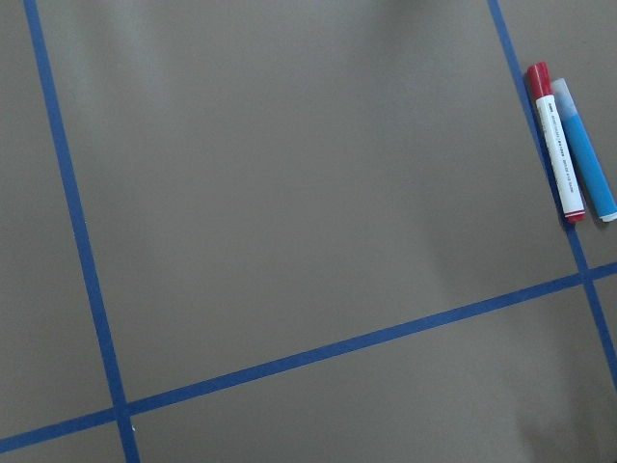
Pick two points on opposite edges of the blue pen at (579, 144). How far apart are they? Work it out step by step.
Actual span: about 13.2 cm
Edge pixels: (553, 81), (611, 220)
Span in the image = sqrt((611 - 553)^2 + (220 - 81)^2) = 151 px
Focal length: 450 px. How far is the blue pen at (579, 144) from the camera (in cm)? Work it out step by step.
Depth = focal length * actual span / span in the image = 450 * 13.2 / 151 = 39.3 cm
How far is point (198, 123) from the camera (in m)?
0.373
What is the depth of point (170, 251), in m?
0.359
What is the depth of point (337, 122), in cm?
38.5
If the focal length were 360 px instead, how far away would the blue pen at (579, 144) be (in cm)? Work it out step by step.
Depth = focal length * actual span / span in the image = 360 * 13.2 / 151 = 31.5 cm
